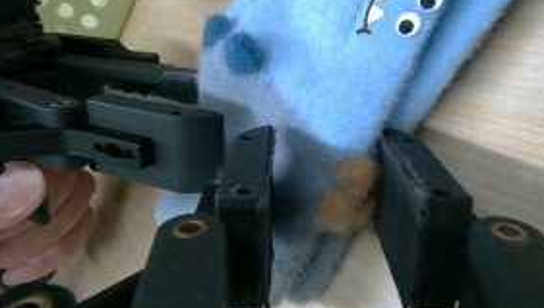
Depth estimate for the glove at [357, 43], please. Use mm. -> It's roughly 103 millimetres from the lens.
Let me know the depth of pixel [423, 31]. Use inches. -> It's about 3.8 inches away.
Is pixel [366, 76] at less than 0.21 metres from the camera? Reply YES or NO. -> YES.
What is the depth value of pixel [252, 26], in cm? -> Its depth is about 12.4 centimetres.
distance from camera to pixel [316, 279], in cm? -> Its depth is about 11.5 centimetres.
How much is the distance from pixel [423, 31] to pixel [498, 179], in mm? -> 37 millimetres or so.
